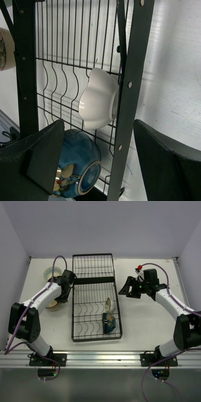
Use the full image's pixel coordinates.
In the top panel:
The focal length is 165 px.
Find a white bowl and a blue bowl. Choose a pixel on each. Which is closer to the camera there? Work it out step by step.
White bowl: at (96, 100), depth: about 23.4 cm
Blue bowl: at (77, 163), depth: about 26.4 cm
Depths: 23.4 < 26.4
Answer: white bowl
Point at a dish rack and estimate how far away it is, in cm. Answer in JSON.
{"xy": [130, 83], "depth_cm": 21.8}
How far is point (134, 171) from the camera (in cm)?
31.2
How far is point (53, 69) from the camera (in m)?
0.39
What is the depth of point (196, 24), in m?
0.20
